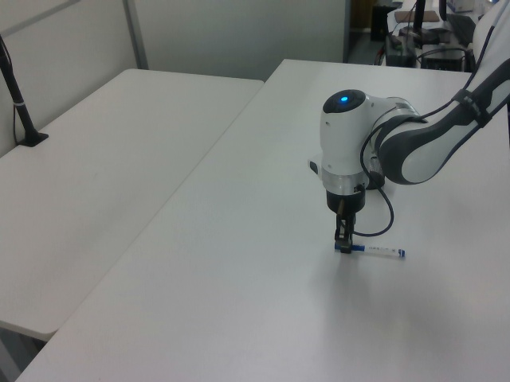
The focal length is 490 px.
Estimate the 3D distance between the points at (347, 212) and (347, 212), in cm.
0.2
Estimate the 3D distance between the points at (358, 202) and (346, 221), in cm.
4.7
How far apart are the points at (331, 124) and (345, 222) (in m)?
0.22
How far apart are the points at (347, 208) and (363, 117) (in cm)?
19.4
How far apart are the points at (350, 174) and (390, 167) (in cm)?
10.0
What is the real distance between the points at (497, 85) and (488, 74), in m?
0.02
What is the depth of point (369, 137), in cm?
83.7
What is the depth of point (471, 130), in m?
0.75
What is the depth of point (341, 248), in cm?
101.9
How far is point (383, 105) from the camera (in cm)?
81.6
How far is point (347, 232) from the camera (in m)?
0.98
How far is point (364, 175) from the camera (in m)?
0.87
